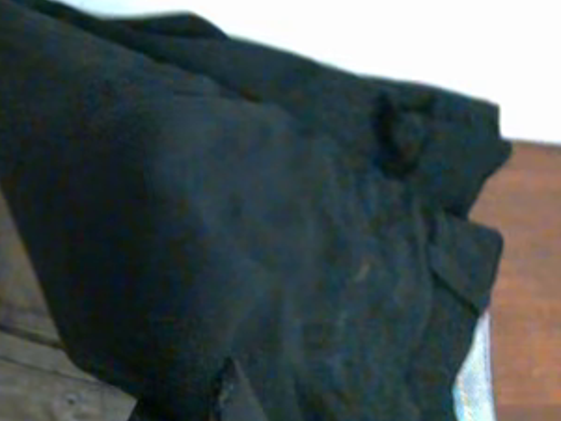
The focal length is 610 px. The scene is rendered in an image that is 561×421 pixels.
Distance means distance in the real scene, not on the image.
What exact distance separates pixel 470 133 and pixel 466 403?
141 millimetres

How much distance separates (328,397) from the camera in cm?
27.0

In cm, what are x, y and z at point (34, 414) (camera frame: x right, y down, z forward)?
(-9.4, 7.8, 22.5)

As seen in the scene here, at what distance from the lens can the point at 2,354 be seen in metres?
0.23

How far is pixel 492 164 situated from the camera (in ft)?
1.19

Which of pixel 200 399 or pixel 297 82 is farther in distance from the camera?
pixel 297 82

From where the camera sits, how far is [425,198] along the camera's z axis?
33.7cm

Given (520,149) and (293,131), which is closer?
(293,131)

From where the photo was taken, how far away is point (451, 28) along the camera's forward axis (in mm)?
266

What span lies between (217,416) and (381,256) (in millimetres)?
244

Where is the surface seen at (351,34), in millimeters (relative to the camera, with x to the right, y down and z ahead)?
(30, -77, 265)

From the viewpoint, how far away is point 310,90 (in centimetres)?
29.5

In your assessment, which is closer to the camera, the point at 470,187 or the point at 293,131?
the point at 293,131

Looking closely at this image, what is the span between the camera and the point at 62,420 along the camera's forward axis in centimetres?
22.8

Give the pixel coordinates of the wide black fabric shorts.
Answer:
[222, 215]

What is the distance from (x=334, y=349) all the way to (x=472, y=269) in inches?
3.86

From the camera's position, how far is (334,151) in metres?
0.31

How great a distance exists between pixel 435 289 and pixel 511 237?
0.07 m
